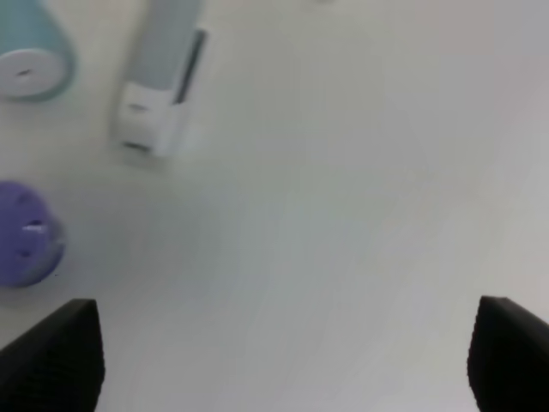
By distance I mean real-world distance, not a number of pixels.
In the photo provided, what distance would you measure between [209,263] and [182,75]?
172 mm

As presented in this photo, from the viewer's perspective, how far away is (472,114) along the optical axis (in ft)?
1.536

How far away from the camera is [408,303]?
0.410m

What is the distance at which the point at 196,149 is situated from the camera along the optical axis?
1.479ft

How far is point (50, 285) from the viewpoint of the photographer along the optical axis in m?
0.408

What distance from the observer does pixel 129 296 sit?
1.336 feet

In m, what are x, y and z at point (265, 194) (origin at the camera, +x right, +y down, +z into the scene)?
(-0.006, -0.013, 0.440)

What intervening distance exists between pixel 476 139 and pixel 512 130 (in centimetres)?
3.4

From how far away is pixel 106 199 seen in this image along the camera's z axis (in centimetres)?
43.0

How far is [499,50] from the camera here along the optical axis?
19.30 inches

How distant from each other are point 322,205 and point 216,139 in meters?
0.110

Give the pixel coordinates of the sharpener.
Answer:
[30, 47]

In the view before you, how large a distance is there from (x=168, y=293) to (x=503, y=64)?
1.201 feet

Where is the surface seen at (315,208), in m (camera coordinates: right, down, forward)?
(0.036, -0.001, 0.437)

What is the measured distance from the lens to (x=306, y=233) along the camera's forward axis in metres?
0.429
